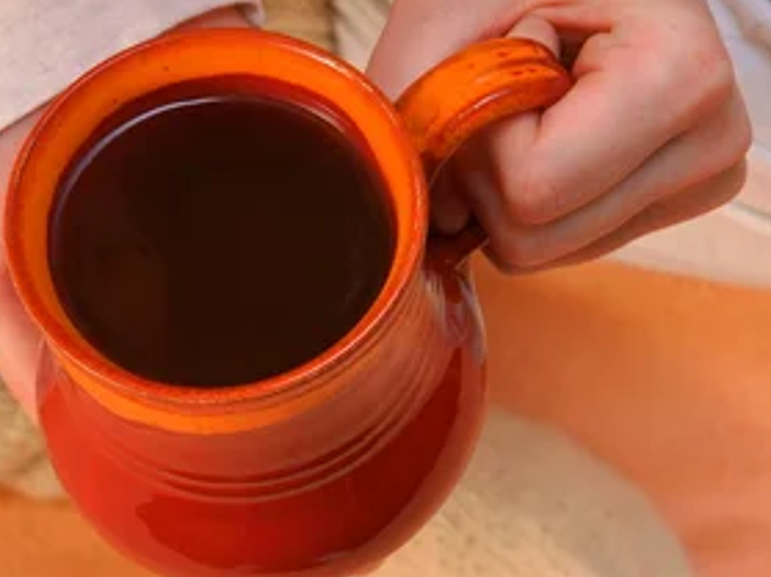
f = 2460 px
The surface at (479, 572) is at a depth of 30 inches.
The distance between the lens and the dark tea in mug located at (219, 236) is 20 inches.
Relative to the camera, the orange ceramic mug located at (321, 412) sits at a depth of 20 inches.
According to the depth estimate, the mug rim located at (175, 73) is 20 inches from the camera.
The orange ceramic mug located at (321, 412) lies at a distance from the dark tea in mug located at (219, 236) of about 2 inches.
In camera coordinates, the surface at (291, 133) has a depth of 20 inches.
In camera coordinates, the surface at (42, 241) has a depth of 20 inches.
